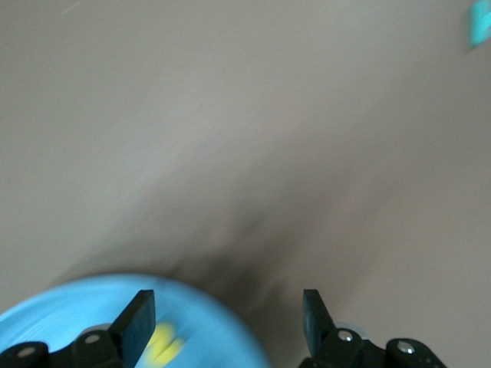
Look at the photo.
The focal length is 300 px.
Determine how far the end effector tips are from the blue plate at (54, 317).
A) 52 millimeters
B) 108 millimeters
B
